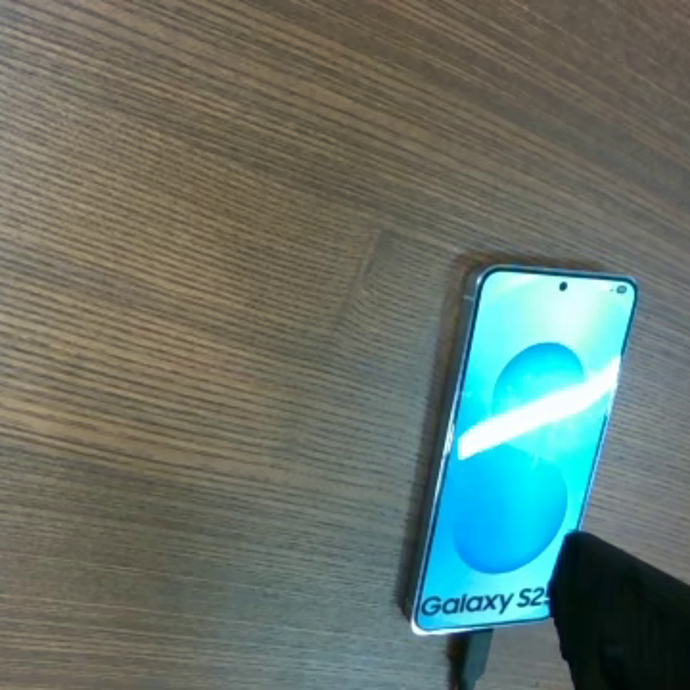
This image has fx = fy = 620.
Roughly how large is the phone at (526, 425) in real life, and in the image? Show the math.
Real span: about 14.4 cm
Edge pixels: (486, 627), (557, 270)
Apparent span = sqrt((557 - 486)^2 + (627 - 270)^2) = 364 px
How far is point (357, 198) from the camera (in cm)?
19.9
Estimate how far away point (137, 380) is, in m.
0.19
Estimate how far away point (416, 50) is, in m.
0.19
